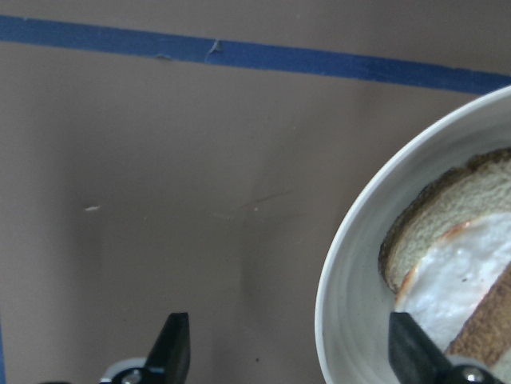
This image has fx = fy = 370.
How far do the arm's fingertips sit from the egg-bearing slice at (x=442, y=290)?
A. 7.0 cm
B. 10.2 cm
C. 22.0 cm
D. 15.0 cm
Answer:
A
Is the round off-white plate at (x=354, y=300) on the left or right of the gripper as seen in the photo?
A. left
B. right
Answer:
B
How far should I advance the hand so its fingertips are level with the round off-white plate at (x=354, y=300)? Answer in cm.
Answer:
1.9 cm
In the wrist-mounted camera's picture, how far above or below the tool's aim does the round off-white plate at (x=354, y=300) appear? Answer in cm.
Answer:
0.4 cm up
